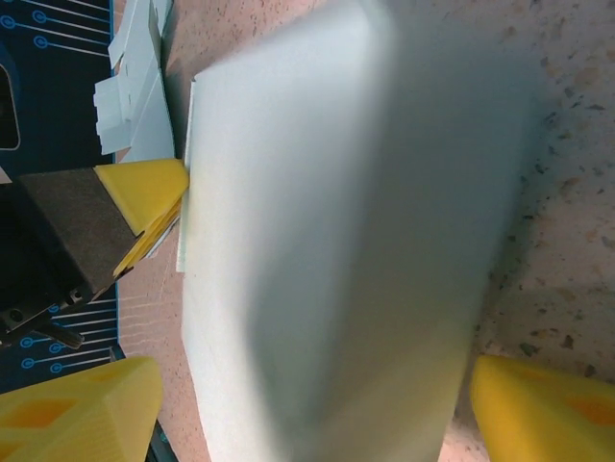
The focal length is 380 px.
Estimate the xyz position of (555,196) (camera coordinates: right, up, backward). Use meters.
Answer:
(0.060, 0.009, -0.091)

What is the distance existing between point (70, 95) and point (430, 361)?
0.715 meters

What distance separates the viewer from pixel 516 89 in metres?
0.097

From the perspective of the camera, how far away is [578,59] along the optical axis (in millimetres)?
86

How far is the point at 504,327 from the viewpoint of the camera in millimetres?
102

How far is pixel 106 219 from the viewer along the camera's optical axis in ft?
0.545

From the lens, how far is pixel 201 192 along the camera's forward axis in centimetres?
16.0

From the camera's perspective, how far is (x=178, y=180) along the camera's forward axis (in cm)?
18.2

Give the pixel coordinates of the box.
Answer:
(336, 250)

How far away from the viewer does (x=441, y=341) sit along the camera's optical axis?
0.103 metres

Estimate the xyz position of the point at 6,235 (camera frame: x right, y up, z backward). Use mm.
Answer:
(-133, 0, -164)

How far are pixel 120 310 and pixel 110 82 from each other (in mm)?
343

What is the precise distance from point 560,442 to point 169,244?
1.130 ft

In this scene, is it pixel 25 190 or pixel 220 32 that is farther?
pixel 220 32

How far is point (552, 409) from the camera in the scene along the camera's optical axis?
64 mm

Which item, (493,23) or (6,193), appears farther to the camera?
(6,193)

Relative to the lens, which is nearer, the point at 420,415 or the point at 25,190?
the point at 420,415

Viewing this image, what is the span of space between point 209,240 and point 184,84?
0.212 m
